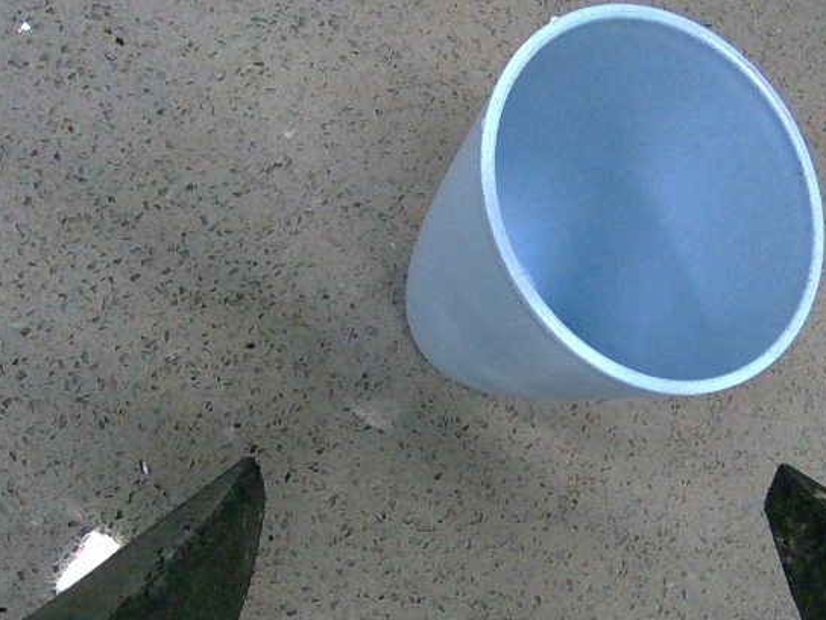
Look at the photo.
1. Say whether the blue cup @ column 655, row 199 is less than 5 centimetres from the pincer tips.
no
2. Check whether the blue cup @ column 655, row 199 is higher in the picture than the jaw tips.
yes
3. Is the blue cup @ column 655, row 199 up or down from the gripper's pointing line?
up
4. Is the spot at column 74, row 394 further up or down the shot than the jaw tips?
up
